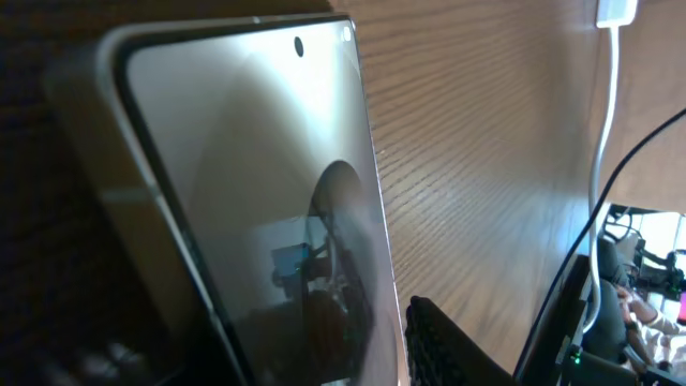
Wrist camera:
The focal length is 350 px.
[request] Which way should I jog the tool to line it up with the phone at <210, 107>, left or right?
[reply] Left
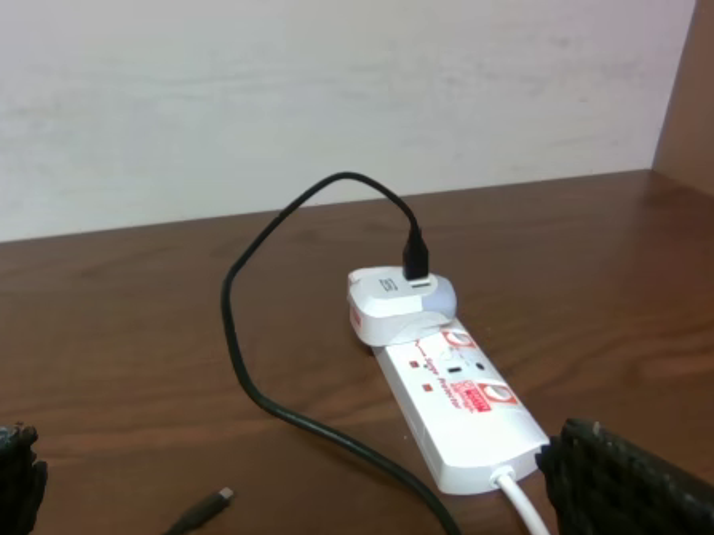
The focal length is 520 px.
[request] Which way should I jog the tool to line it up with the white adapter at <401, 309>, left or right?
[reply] Right
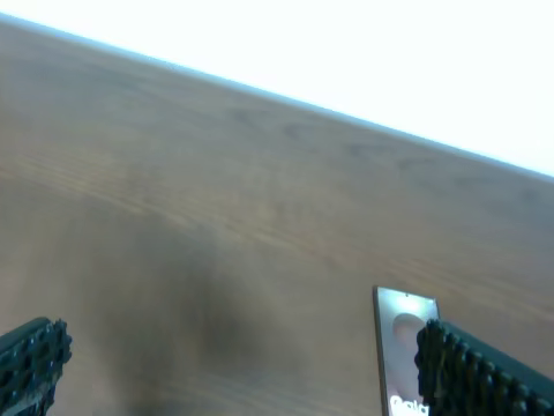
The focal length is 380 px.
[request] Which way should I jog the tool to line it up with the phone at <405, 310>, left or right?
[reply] Right
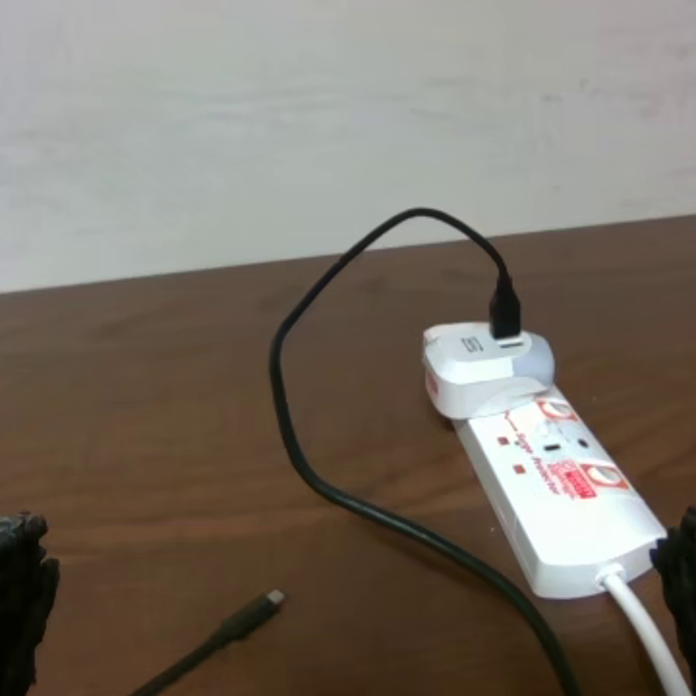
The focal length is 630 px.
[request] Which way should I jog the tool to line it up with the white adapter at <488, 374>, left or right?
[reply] Right
